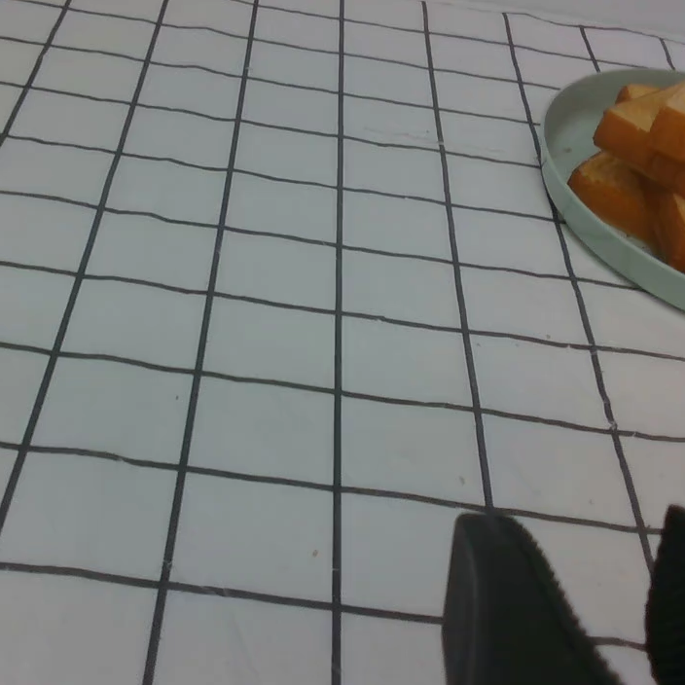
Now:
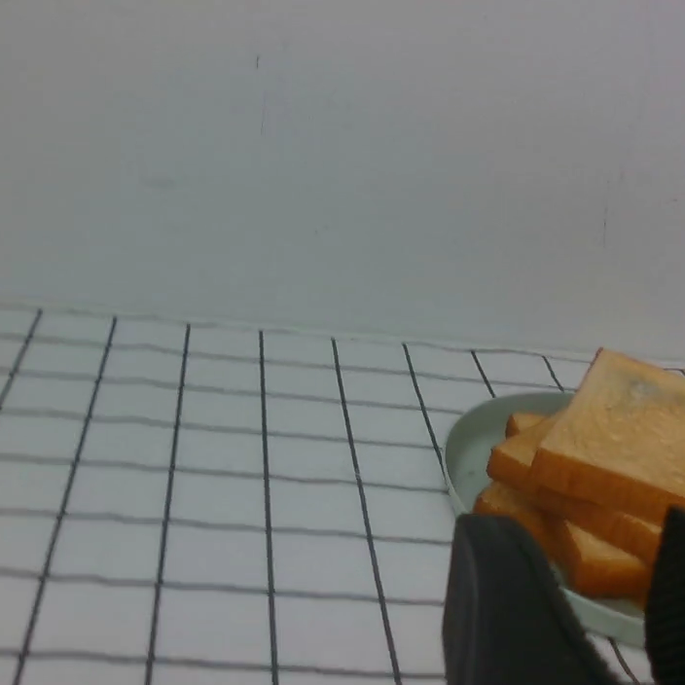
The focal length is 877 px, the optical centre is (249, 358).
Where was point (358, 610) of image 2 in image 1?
[433, 274]
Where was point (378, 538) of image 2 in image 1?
[458, 208]
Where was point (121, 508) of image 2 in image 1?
[183, 155]
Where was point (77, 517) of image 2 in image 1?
[136, 160]
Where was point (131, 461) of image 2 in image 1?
[195, 110]
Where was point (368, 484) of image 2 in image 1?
[452, 153]
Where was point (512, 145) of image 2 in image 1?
out of view
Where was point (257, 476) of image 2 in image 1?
[330, 135]
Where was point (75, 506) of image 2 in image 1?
[134, 149]
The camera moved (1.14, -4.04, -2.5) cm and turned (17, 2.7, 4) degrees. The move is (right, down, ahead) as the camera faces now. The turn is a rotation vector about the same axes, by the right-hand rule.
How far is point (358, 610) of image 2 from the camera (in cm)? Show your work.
Same point in image 1: (433, 274)
Lens distortion: small
Corrected for the turn = (433, 274) rotated by (-17, -2.7, -4) degrees = (395, 525)
Disparity in y = 525 − 610 = -85 px
Pixels from centre = 525 − 358 = 167 px
Depth = (focal length × move down − pixels from centre × move ahead) ÷ disparity = (877 × (-4.04) − 167 × (-2.5)) ÷ (-85) = (-3543.08 − (-417.5)) ÷ (-85) = -3125.58 ÷ (-85) = 36.8 cm
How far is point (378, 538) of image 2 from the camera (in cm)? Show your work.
Same point in image 1: (458, 208)
Lens distortion: small
Corrected for the turn = (458, 208) rotated by (-17, -2.7, -4) degrees = (411, 458)
Disparity in y = 458 − 538 = -80 px
Pixels from centre = 458 − 358 = 100 px
Depth = (focal length × move down − pixels from centre × move ahead) ÷ disparity = (877 × (-4.04) − 100 × (-2.5)) ÷ (-80) = (-3543.08 − (-250)) ÷ (-80) = -3293.08 ÷ (-80) = 41.2 cm
